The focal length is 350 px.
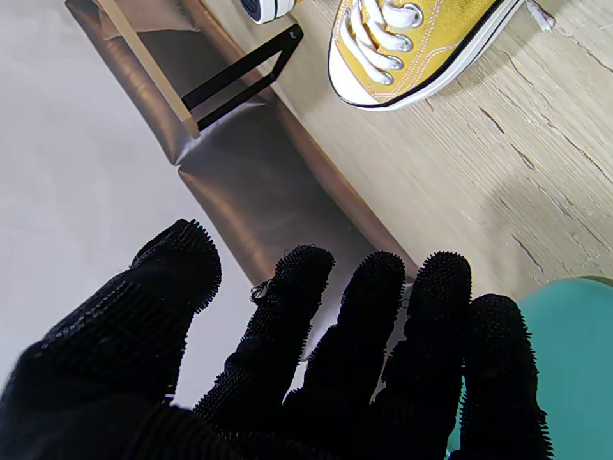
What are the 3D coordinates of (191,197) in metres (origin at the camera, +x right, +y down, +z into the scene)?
(-0.191, -0.053, 0.569)

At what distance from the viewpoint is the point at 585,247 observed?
0.727ft

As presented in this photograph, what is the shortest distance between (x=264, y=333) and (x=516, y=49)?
188 millimetres

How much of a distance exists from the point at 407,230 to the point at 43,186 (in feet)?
1.883

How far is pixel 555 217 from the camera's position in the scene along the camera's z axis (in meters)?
0.228

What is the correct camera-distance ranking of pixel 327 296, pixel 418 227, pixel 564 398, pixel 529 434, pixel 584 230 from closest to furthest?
pixel 529 434 → pixel 564 398 → pixel 584 230 → pixel 418 227 → pixel 327 296

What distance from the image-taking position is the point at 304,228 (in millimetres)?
549

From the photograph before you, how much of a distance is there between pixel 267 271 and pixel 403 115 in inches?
12.16

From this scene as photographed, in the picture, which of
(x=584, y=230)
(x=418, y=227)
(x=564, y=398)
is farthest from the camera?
(x=418, y=227)

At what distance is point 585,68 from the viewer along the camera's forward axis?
6.40 inches

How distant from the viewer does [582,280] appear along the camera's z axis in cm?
22.5

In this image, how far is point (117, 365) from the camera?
59 mm

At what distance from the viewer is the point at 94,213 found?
0.550 m

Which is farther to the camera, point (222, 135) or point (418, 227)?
point (222, 135)

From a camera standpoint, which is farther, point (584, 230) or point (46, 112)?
point (46, 112)

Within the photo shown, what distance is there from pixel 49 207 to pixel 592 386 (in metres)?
0.680

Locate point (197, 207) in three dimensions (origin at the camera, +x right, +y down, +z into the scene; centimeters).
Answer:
(-17.9, -3.7, 56.4)

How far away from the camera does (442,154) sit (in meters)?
0.294

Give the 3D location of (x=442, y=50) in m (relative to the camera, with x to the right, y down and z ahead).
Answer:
(0.065, -0.086, 0.174)

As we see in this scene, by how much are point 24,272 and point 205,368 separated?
1.059ft

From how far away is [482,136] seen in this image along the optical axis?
243mm

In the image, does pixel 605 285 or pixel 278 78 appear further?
pixel 278 78

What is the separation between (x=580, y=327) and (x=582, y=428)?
5.8 cm
